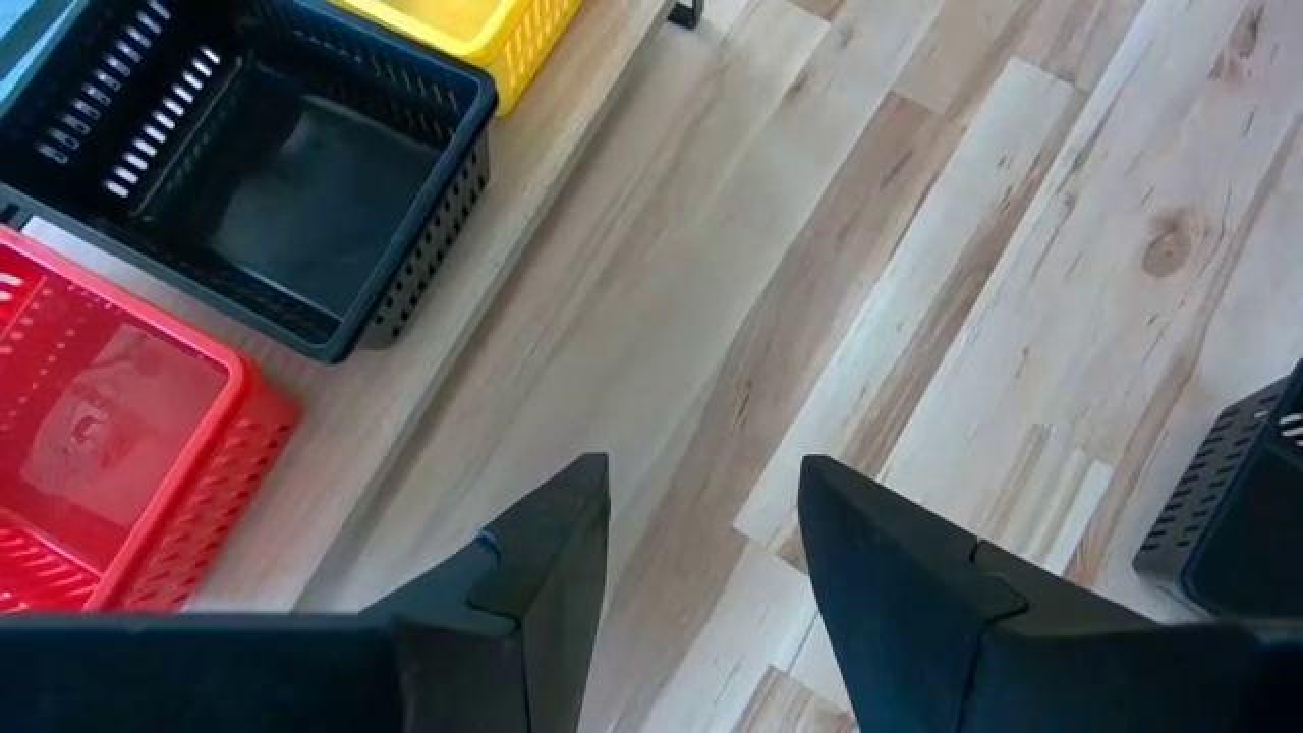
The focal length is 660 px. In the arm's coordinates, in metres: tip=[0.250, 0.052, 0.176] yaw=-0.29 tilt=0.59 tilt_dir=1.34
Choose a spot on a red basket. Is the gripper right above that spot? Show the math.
Red basket: pixel (147, 426)
Going straight down, the gripper lands at: (698, 515)
Error right in the image ≈ -0.244 m
Error up in the image ≈ 0.038 m
Image right, in the arm's axes = (cos(yaw), sin(yaw)) = (cos(-0.29), sin(-0.29)) = (0.958, -0.286)
Image up, in the arm's axes = (-sin(yaw), cos(yaw)) = (0.286, 0.958)
Move = error right · image right + error up · image up = -0.244 · (0.958, -0.286) + 0.038 · (0.286, 0.958) = (-0.223, 0.106) m
Target = tip + move = (0.250, 0.052) + (-0.223, 0.106) = (0.027, 0.158) m
Distance to move = √((-0.223)² + 0.106²) = 0.247 m
Lined up (within 0.02 m)? 0.247 ≥ 0.02, so no
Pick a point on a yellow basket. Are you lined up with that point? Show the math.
Yellow basket: pixel (499, 33)
Going straight down, the gripper lands at: (698, 515)
Error right in the image ≈ -0.070 m
Error up in the image ≈ 0.164 m
Image right, in the arm's axes = (cos(yaw), sin(yaw)) = (cos(-0.29), sin(-0.29)) = (0.958, -0.286)
Image up, in the arm's axes = (-sin(yaw), cos(yaw)) = (0.286, 0.958)
Move = error right · image right + error up · image up = -0.070 · (0.958, -0.286) + 0.164 · (0.286, 0.958) = (-0.020, 0.177) m
Target = tip + move = (0.250, 0.052) + (-0.020, 0.177) = (0.230, 0.229) m
Distance to move = √((-0.020)² + 0.177²) = 0.178 m
Lined up (within 0.02 m)? 0.178 ≥ 0.02, so no
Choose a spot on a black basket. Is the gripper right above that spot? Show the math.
Black basket: pixel (247, 141)
Going straight down, the gripper lands at: (698, 515)
Error right in the image ≈ -0.207 m
Error up in the image ≈ 0.168 m
Image right, in the arm's axes = (cos(yaw), sin(yaw)) = (cos(-0.29), sin(-0.29)) = (0.958, -0.286)
Image up, in the arm's axes = (-sin(yaw), cos(yaw)) = (0.286, 0.958)
Move = error right · image right + error up · image up = -0.207 · (0.958, -0.286) + 0.168 · (0.286, 0.958) = (-0.150, 0.220) m
Target = tip + move = (0.250, 0.052) + (-0.150, 0.220) = (0.100, 0.272) m
Distance to move = √((-0.150)² + 0.220²) = 0.266 m
Lined up (within 0.02 m)? 0.266 ≥ 0.02, so no
